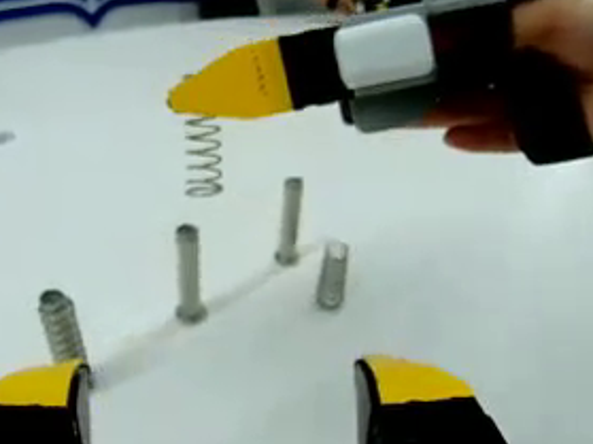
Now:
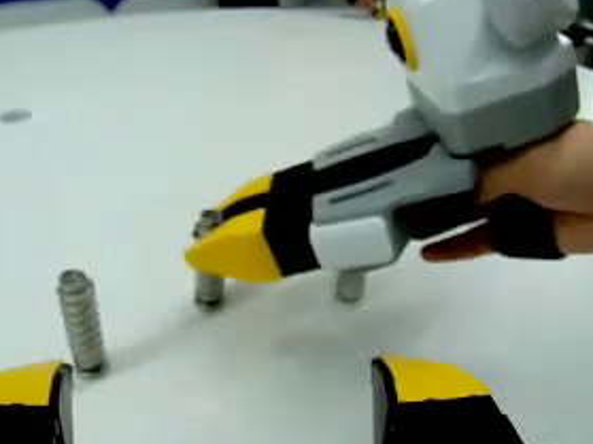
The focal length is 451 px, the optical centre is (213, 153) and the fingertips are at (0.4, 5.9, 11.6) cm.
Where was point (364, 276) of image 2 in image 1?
[344, 280]
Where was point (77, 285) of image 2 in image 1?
[57, 304]
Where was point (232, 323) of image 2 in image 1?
[215, 333]
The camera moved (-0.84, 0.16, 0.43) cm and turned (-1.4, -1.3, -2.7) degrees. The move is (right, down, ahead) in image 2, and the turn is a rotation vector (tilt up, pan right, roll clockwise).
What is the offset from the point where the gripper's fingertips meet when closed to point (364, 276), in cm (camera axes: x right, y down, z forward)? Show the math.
In image 1: (344, 280)
Lens distortion: too large to triangulate
Depth ≈ 24.5 cm
Right of the camera ≈ 8.8 cm
Down from the camera ≈ 7.1 cm
Offset = (right, down, depth) − fingertips = (8.8, 7.1, 24.5) − (0.4, 5.9, 11.6) = (8.4, 1.2, 12.9) cm
If I closed now, would that point be between the fingertips? no
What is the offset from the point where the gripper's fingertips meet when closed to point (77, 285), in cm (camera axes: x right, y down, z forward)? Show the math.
In image 1: (57, 304)
Lens distortion: too large to triangulate
Depth ≈ 16.5 cm
Right of the camera ≈ -5.3 cm
Down from the camera ≈ 5.1 cm
Offset = (right, down, depth) − fingertips = (-5.3, 5.1, 16.5) − (0.4, 5.9, 11.6) = (-5.7, -0.8, 4.9) cm
If I closed now, would that point be between the fingertips? no
